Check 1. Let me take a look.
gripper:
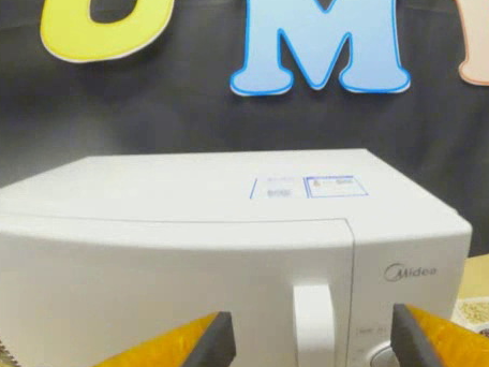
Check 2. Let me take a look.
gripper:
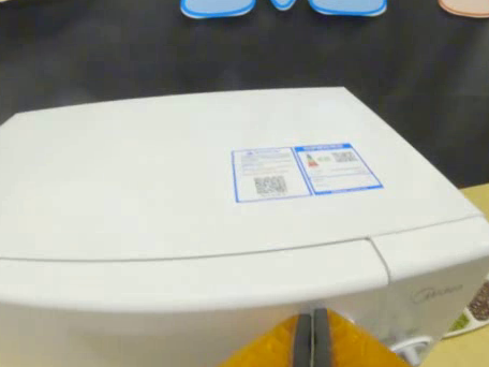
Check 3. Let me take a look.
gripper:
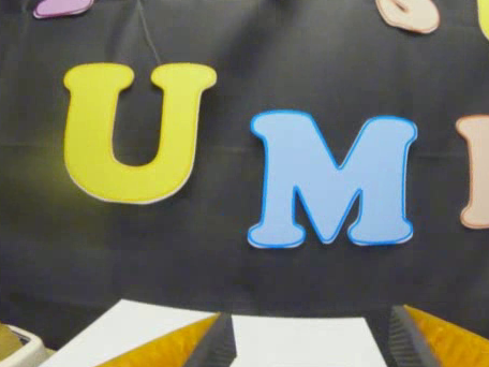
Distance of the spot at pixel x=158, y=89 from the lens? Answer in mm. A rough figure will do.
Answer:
696
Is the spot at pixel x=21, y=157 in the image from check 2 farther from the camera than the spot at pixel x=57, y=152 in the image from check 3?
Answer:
nope
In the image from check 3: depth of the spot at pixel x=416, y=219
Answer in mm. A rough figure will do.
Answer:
679
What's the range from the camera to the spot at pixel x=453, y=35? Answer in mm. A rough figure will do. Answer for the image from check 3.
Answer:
682
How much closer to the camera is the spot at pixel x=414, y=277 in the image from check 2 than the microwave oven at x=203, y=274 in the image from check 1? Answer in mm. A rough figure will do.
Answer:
50
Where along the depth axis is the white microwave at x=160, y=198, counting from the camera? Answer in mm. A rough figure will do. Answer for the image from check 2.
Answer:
200
